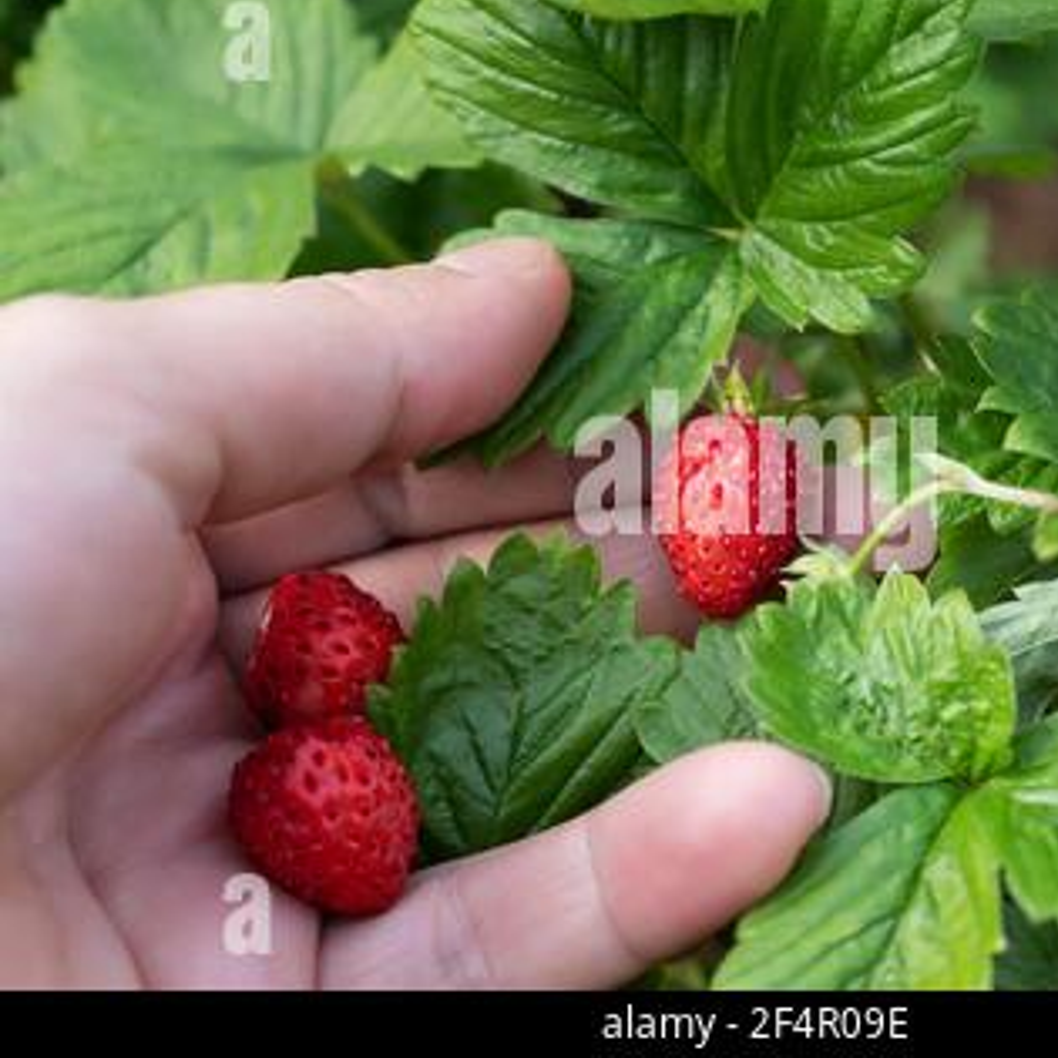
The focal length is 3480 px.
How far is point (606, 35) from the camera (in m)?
0.364
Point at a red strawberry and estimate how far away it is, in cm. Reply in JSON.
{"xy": [727, 512], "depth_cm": 36.1}
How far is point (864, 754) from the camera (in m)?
0.323
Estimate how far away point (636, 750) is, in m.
0.352
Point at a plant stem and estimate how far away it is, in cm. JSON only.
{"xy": [958, 485], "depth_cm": 33.3}
